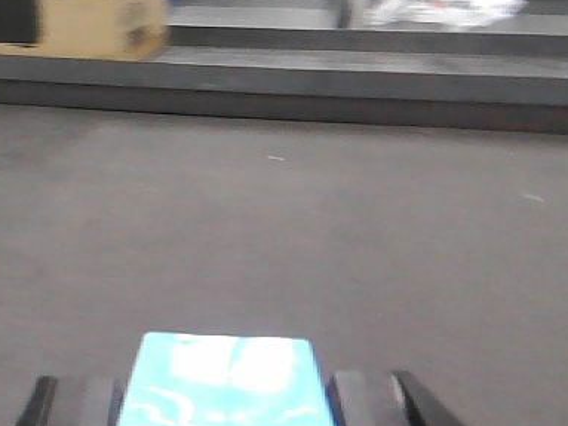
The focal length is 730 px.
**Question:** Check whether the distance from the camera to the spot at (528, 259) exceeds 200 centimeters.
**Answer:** no

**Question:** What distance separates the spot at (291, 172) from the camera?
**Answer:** 90.0 centimeters

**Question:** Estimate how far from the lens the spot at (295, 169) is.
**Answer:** 90.8 centimeters

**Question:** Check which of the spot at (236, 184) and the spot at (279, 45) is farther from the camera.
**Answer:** the spot at (279, 45)

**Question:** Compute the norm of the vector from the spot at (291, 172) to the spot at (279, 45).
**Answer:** 37.1 centimeters

